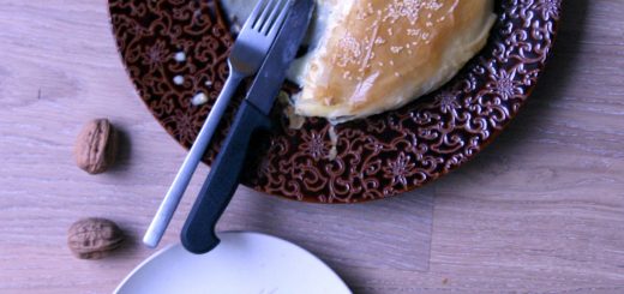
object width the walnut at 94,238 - 3 centimeters.
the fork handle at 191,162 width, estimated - 1 centimeter.
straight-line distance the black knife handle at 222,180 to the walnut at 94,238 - 11 centimeters.
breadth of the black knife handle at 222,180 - 2 centimeters.
